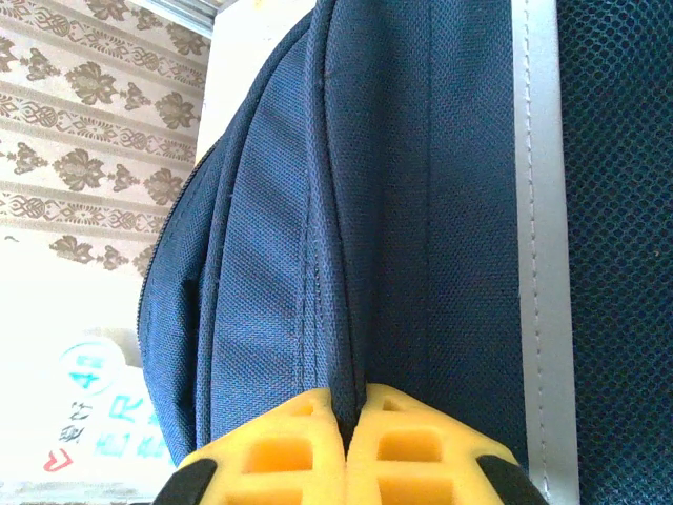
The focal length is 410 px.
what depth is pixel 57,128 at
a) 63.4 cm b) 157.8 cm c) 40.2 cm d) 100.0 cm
a

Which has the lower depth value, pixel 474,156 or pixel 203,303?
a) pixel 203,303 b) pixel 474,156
b

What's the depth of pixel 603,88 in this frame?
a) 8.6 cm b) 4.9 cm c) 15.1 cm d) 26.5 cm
a

